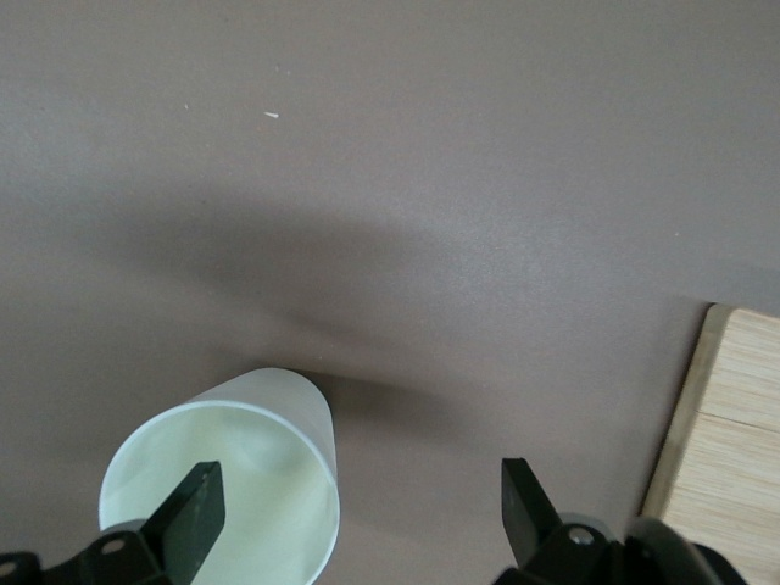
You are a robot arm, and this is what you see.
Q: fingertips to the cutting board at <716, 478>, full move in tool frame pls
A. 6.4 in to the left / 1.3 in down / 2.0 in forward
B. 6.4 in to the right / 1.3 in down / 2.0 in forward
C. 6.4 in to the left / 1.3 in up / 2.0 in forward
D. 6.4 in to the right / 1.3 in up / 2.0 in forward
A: B.
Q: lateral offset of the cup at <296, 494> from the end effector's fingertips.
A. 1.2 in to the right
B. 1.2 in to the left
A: B.
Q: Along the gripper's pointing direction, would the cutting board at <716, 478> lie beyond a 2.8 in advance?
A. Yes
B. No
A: B.
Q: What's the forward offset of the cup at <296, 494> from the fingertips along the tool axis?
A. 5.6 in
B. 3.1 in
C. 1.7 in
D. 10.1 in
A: C.
